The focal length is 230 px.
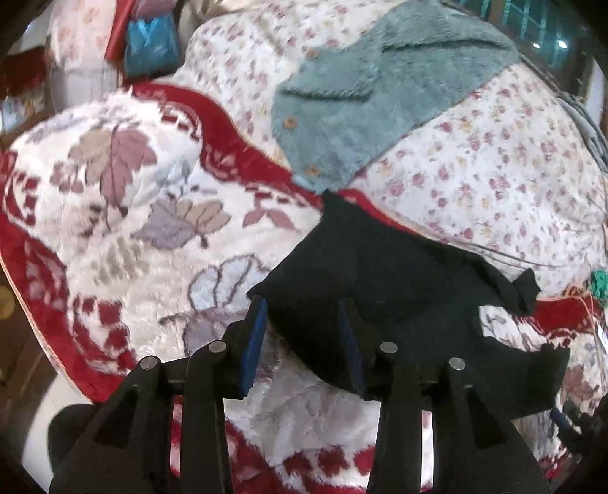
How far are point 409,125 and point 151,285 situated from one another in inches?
19.45

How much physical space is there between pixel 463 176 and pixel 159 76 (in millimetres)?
1052

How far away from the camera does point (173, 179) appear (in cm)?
33.4

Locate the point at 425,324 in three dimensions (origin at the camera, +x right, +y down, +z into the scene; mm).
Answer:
(146, 89, 236)

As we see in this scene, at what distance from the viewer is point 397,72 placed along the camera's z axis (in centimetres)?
35.9

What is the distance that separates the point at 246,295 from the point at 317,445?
0.493 feet

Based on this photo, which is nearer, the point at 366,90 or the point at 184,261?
the point at 184,261

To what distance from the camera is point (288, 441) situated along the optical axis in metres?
0.134

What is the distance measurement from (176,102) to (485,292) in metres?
0.671

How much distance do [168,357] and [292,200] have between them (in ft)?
0.945

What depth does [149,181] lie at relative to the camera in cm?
29.3

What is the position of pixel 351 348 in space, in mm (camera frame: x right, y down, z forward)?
(21, 41, 88)

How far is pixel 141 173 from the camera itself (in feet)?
0.913

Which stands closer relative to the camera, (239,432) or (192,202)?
(239,432)

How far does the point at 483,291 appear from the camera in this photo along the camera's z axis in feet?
0.966

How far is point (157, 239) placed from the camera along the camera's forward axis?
0.241 m

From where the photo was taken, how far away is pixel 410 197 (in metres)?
0.422

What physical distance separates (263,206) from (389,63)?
0.412 metres

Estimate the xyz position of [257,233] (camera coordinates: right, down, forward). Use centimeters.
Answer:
(-5.4, -1.8, 28.6)

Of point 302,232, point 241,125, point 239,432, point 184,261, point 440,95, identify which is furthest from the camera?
point 241,125

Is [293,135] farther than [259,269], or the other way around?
[293,135]

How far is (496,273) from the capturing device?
11.89 inches

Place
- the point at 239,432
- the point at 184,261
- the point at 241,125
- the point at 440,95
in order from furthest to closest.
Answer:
the point at 241,125 → the point at 440,95 → the point at 184,261 → the point at 239,432
